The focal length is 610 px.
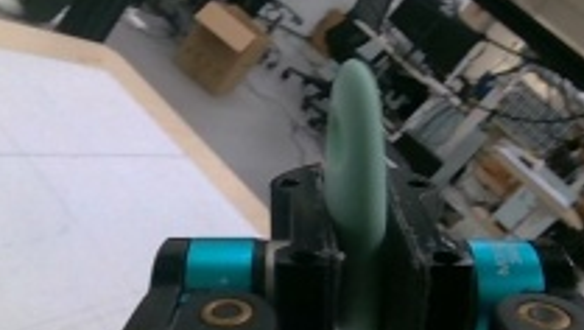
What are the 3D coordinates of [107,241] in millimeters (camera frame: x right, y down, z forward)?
(-119, 50, 389)

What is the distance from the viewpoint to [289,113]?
3.773 metres

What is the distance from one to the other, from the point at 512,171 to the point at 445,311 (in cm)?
334.3

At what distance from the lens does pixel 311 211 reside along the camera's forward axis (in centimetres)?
9.5

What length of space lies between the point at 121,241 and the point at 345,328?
332 mm

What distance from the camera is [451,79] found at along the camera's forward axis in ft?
13.029

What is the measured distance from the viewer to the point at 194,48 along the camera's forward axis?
295.6 cm

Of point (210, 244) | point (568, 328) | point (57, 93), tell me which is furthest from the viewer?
point (57, 93)

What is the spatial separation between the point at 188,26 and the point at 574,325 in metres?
3.575

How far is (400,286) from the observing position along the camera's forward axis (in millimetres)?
85

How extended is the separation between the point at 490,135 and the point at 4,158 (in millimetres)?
3609

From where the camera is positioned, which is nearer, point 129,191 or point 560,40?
point 129,191

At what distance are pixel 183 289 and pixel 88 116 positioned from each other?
45.9cm

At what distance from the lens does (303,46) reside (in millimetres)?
4348

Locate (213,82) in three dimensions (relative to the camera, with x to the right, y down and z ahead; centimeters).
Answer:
(-38.1, -39.8, 298.0)

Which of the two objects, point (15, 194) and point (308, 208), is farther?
point (15, 194)

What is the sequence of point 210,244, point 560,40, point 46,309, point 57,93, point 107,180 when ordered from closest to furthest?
point 210,244 → point 46,309 → point 107,180 → point 57,93 → point 560,40

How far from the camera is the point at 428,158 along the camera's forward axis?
3.496m

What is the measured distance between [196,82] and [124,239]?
266.4cm

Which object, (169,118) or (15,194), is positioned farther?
(169,118)

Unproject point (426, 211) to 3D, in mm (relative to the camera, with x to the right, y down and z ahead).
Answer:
(21, 7, 94)

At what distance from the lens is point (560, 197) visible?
3229 millimetres

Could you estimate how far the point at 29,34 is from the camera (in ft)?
1.931
